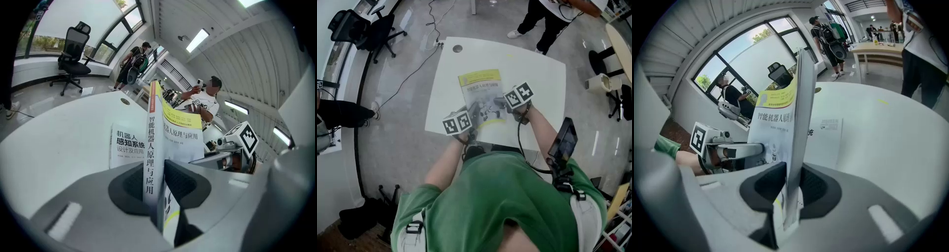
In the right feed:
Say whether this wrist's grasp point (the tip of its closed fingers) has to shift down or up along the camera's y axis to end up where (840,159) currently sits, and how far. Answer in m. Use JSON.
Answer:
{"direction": "down", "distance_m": 0.027}

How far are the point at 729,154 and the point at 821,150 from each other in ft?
0.695

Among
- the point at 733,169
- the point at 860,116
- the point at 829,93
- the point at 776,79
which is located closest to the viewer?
the point at 733,169

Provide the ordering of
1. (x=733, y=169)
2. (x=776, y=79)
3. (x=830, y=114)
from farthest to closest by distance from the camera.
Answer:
1. (x=776, y=79)
2. (x=830, y=114)
3. (x=733, y=169)

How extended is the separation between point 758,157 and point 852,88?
0.411m

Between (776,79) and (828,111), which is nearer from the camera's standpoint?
(828,111)

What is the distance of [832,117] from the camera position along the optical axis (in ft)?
0.733

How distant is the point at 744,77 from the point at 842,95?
2.236 m

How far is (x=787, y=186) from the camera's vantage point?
7.7cm

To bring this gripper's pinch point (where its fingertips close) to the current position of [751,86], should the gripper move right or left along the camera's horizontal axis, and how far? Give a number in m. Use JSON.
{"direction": "left", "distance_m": 1.101}

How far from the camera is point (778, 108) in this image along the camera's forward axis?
0.511ft

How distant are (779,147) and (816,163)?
101 mm

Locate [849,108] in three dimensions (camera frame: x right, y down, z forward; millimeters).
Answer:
(189, -58, 209)

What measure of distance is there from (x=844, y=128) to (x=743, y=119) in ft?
7.673

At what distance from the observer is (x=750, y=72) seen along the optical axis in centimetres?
154.4

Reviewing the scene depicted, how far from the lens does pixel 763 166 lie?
7.5 centimetres

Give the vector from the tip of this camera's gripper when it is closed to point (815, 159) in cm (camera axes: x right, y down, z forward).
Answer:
(6.5, 3.1, 6.8)

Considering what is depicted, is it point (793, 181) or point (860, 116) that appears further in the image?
point (860, 116)

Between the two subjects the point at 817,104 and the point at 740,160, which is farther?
the point at 817,104

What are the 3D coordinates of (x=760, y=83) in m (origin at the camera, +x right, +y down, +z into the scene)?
(-0.869, -1.172, 1.815)

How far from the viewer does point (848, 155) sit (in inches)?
5.65

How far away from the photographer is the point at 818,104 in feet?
1.007

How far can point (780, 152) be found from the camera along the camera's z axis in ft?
0.459

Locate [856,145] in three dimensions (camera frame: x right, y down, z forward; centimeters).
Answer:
(15.6, 4.7, 14.2)

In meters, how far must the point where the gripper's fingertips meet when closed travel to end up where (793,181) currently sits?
0.033

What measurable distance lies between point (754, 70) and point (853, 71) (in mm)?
2696

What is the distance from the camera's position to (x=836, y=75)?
5.508 ft
